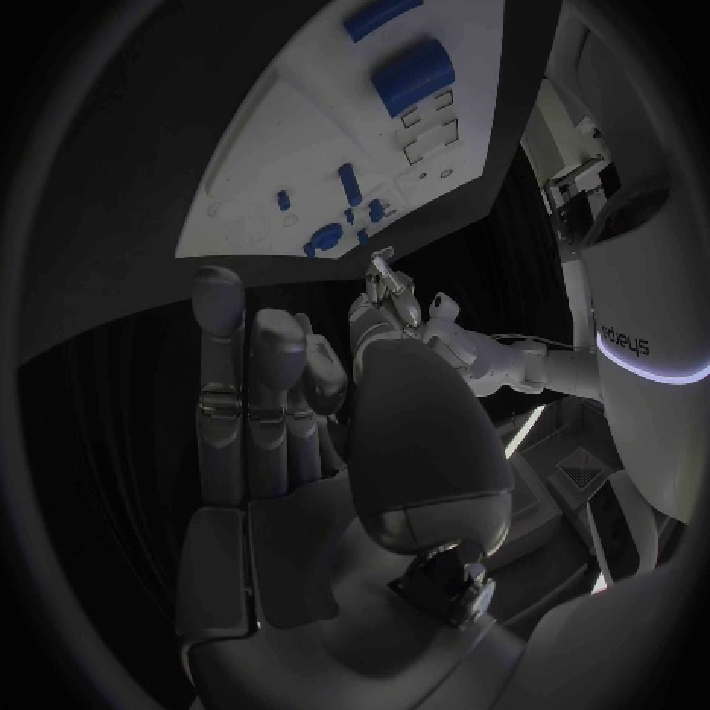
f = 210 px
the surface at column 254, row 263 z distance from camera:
337 millimetres.
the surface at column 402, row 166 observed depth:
234 millimetres.
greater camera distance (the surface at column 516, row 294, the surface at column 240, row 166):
The surface at column 516, row 294.
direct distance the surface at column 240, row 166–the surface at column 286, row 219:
133 millimetres.
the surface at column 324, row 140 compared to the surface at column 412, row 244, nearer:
The surface at column 324, row 140.
